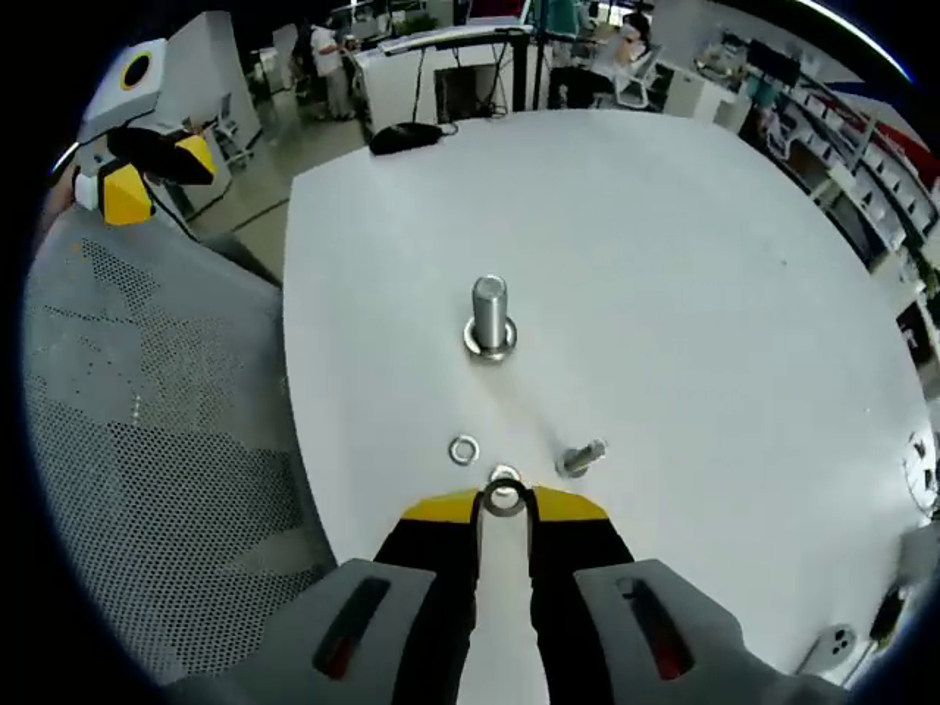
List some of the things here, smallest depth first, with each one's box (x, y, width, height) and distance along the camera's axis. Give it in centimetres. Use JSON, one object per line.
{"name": "large silver bolt", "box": [557, 439, 51, 40], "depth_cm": 16.5}
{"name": "large silver bolt", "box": [464, 275, 53, 86], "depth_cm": 19.4}
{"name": "black computer mouse", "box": [369, 122, 75, 34], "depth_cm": 36.7}

